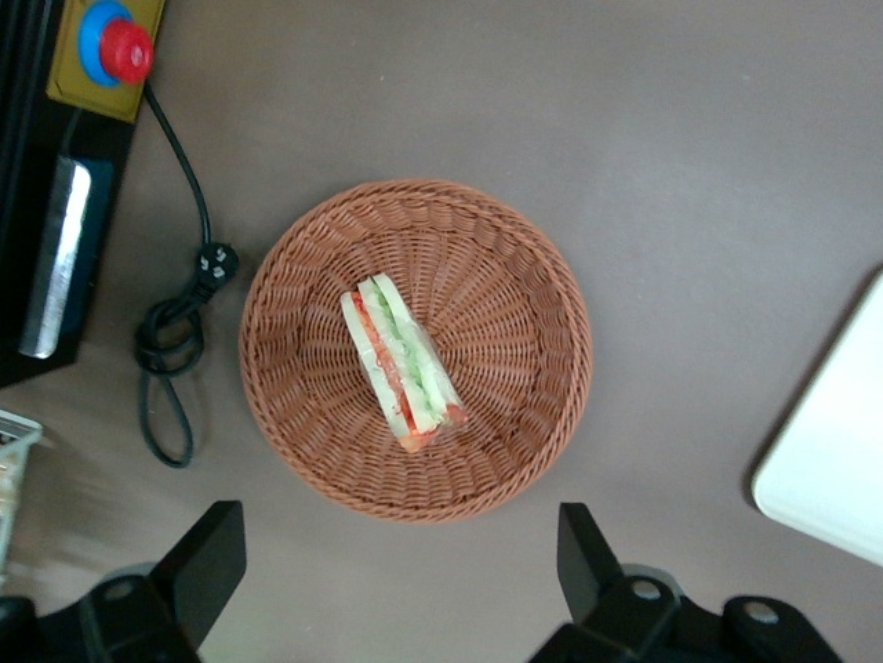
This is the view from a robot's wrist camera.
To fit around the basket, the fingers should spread 29 centimeters.
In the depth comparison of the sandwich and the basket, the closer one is the sandwich.
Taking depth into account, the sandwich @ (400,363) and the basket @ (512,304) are 13 centimeters apart.
